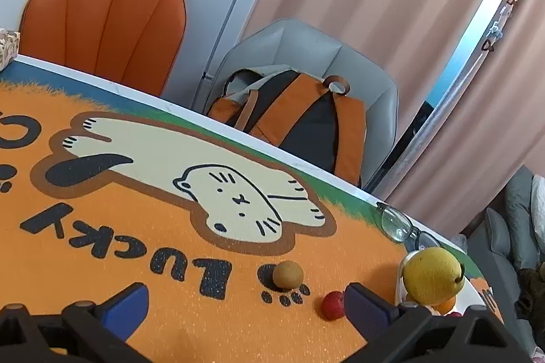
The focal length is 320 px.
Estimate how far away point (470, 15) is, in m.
1.023
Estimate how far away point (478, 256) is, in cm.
161.7
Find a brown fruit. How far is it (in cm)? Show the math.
Pixel: (287, 275)
Endpoints: (272, 280), (303, 270)
Span in the image = √((303 − 272)² + (280 − 270)²) = 33 px
Physical span ≈ 2.8 cm
Distance from the camera = focal length × physical span ÷ span in the image = 320 × 2.8 ÷ 33 = 27.2 cm
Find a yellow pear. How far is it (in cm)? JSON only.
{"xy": [433, 276], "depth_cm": 26.5}
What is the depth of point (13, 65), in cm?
35.8
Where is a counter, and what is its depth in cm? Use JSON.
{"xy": [36, 225], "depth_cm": 21.8}
